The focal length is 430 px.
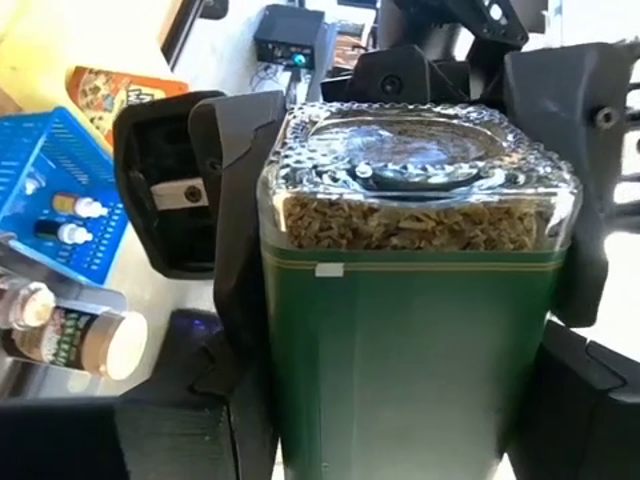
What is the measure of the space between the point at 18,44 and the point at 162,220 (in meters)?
0.30

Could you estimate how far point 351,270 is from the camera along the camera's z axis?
0.201 feet

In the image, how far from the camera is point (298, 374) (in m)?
0.07

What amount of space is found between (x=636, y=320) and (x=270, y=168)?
13.523 ft

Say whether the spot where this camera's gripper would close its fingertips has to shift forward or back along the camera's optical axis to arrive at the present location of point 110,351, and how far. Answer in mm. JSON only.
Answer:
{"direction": "forward", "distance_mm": 267}

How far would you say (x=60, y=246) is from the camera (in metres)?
0.44

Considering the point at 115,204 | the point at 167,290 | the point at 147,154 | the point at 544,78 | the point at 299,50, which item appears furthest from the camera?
the point at 299,50

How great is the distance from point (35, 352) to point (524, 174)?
42.9 cm

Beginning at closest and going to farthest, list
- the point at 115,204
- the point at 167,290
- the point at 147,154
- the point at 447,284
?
the point at 447,284 < the point at 147,154 < the point at 115,204 < the point at 167,290

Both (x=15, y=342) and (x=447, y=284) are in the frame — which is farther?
(x=15, y=342)

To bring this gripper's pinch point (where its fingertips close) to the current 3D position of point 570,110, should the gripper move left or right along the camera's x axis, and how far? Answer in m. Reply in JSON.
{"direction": "right", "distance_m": 0.032}

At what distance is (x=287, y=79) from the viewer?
11.879 feet

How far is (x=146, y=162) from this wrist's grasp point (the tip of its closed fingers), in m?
0.10

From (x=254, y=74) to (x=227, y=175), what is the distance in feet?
11.81

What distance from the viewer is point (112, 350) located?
1.242 ft

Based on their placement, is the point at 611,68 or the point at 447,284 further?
the point at 611,68

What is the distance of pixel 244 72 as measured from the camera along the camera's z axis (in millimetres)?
3234

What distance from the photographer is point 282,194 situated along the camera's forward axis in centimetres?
5.9

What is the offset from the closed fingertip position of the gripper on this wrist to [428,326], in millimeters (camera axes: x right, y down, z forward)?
(-2, -5, -43)

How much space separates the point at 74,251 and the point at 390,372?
454 mm

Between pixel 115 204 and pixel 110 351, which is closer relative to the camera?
pixel 110 351

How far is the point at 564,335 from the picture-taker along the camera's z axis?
0.245 ft

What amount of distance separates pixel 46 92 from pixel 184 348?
8.469 feet

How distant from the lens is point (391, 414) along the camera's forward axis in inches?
2.95

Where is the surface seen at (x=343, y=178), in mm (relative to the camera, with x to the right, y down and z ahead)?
(3, -9, 62)

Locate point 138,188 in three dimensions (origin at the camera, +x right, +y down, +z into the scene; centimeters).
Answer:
(-6.1, -1.7, 15.2)

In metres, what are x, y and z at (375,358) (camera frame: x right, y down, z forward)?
(0.009, 0.019, 0.069)
